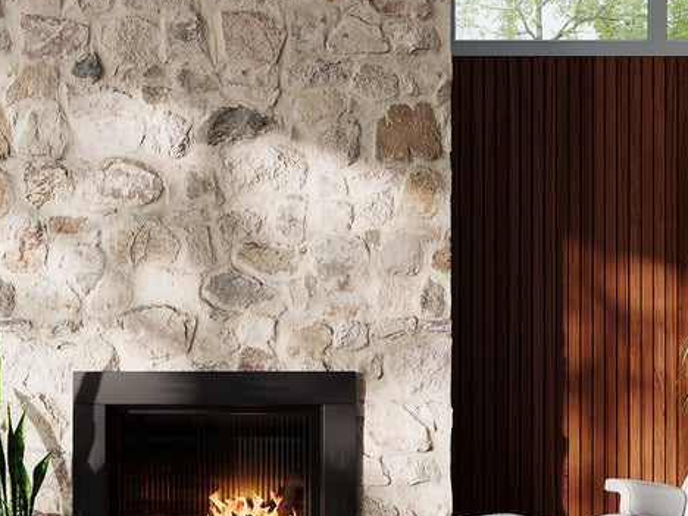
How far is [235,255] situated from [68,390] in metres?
0.94

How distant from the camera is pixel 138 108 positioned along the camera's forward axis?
512cm

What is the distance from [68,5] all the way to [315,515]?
2.45m

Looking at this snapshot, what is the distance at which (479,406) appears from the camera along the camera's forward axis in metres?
5.72

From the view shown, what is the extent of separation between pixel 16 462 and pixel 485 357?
87.5 inches

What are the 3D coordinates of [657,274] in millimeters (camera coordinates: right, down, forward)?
(1482, 79, 5798)

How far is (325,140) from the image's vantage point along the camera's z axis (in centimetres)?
518

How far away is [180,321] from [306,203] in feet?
2.45

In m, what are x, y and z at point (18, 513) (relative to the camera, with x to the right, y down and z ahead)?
(-1.36, 1.07, 4.90)

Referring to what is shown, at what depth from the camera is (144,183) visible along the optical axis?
5118mm

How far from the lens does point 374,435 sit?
17.1ft

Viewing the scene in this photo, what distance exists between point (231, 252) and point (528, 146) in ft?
5.12

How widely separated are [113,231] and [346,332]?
1.10 m

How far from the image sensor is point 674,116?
582 cm

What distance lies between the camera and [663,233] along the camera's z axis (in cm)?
580

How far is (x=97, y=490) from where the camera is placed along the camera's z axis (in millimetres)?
5126

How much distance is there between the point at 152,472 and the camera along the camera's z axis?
525cm

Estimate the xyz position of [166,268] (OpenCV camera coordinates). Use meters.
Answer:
(-0.77, 0.04, 5.14)
